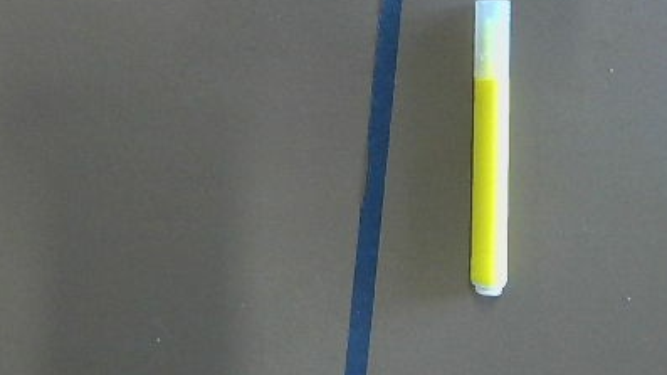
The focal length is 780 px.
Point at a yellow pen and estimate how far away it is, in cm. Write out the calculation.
Location: (489, 12)
Endpoints: (488, 295), (493, 0)
Span in the image = sqrt((493 - 488)^2 + (295 - 0)^2) = 295 px
Real span ≈ 13.2 cm
Distance = focal length * real span / span in the image = 780 * 13.2 / 295 = 34.9 cm
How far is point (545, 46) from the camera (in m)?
0.356
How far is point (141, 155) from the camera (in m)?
0.363
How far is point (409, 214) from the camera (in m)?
0.359
